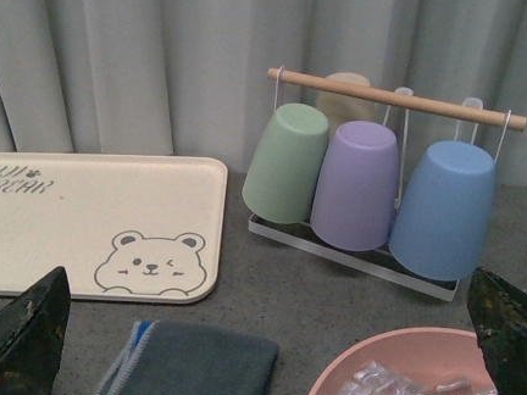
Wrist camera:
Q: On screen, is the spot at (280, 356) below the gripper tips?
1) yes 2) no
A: 1) yes
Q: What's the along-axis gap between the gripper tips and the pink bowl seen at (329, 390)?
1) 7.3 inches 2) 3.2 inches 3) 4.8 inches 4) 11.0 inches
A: 3) 4.8 inches
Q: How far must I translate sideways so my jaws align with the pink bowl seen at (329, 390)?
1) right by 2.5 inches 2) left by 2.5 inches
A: 1) right by 2.5 inches
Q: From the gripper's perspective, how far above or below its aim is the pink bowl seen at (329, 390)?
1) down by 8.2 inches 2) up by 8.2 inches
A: 1) down by 8.2 inches
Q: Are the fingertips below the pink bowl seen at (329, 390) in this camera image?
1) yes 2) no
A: 2) no
